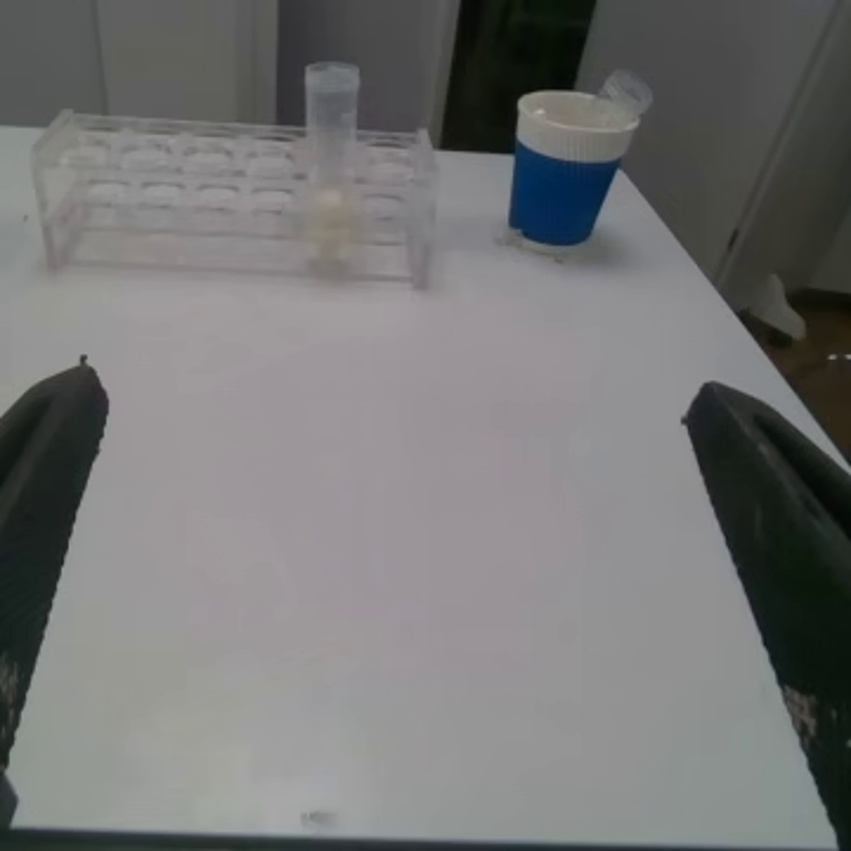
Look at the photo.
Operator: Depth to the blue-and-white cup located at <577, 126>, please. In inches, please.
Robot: Around 20.3in.
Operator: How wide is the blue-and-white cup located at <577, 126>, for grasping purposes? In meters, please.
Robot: Around 0.066m.
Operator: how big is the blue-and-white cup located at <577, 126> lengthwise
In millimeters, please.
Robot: Around 102mm.
